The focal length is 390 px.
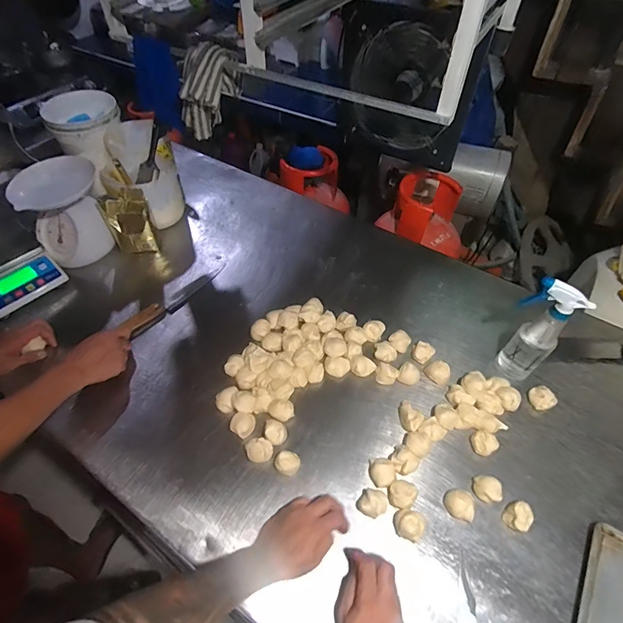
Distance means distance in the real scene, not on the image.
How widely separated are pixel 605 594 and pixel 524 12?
1.499m

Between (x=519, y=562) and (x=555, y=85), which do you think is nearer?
(x=519, y=562)

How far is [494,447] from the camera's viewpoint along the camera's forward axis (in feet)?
2.218

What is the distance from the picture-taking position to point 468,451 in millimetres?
694

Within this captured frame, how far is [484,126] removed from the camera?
1.417 m

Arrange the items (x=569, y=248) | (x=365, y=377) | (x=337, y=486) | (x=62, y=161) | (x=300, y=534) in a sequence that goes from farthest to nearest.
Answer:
(x=569, y=248) → (x=62, y=161) → (x=365, y=377) → (x=337, y=486) → (x=300, y=534)

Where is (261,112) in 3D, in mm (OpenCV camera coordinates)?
(-270, -1066, 2068)

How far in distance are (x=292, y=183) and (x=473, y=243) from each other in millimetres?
1115

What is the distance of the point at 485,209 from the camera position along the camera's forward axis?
139.0 centimetres

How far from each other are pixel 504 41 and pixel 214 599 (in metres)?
1.132

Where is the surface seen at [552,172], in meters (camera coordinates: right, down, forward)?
(1.016, -0.586, 1.631)

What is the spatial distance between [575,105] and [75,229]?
1.641m

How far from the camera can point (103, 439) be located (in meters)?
0.710

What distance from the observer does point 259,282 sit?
93.6 cm

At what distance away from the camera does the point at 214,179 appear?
1.186 meters

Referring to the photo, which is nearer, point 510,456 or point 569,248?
point 510,456

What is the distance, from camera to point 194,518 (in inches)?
24.55

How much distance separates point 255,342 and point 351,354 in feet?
0.670

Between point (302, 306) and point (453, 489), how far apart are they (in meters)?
0.450

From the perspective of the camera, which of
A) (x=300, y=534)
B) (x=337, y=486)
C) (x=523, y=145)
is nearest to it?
(x=300, y=534)

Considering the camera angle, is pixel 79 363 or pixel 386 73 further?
pixel 386 73

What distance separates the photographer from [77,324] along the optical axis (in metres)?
0.920

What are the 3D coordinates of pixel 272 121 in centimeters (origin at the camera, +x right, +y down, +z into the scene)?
(-21.0, -102.7, 209.5)
